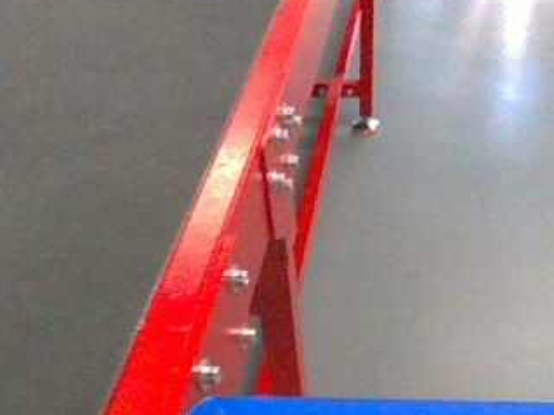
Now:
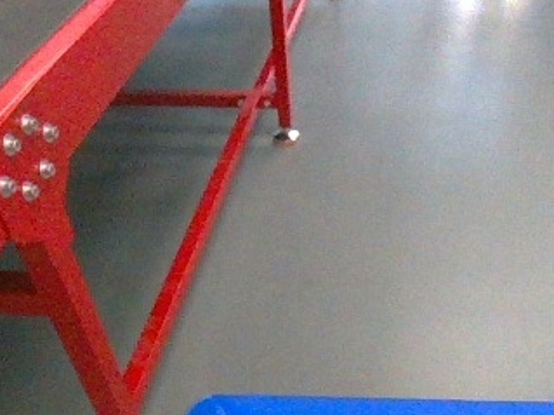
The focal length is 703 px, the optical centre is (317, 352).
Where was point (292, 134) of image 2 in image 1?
[372, 124]
